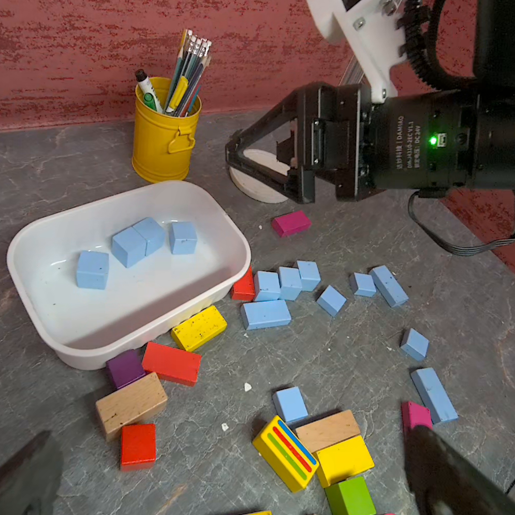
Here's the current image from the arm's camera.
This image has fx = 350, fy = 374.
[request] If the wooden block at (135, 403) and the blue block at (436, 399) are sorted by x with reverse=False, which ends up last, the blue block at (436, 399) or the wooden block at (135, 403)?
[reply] the blue block
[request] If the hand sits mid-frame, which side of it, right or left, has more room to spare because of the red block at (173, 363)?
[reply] right
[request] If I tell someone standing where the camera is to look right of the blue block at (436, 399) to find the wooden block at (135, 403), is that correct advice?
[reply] no
